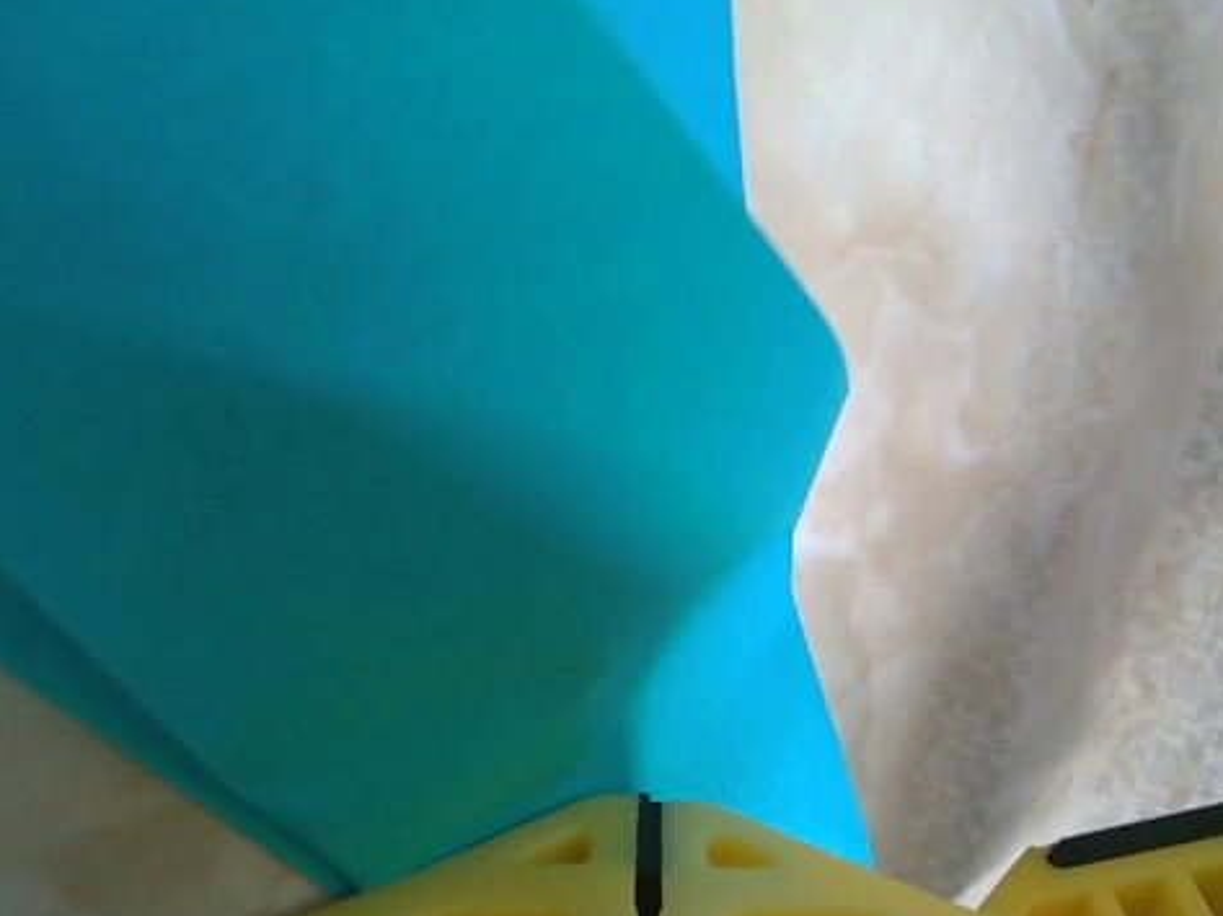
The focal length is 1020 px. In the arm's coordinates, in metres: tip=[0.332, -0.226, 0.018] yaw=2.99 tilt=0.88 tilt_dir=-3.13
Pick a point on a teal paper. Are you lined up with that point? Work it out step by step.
Teal paper: pixel (301, 301)
Spot straight below the gripper: (613, 830)
Offset right in the picture ~ -0.027 m
Offset up in the picture ~ 0.053 m
Picture right, in the arm's axes = (cos(yaw), sin(yaw)) = (cos(2.99), sin(2.99)) = (-0.989, 0.151)
Picture up, in the arm's axes = (-sin(yaw), cos(yaw)) = (-0.151, -0.989)
Move = offset right * picture right + offset up * picture up = -0.027 * (-0.989, 0.151) + 0.053 * (-0.151, -0.989) = (0.019, -0.056) m
Target = tip + move = (0.332, -0.226) + (0.019, -0.056) = (0.351, -0.282) m
Distance to move = sqrt(0.019**2 + (-0.056)**2) = 0.059 m
Lined up (within 0.02 m)? 0.059 >= 0.02, so no
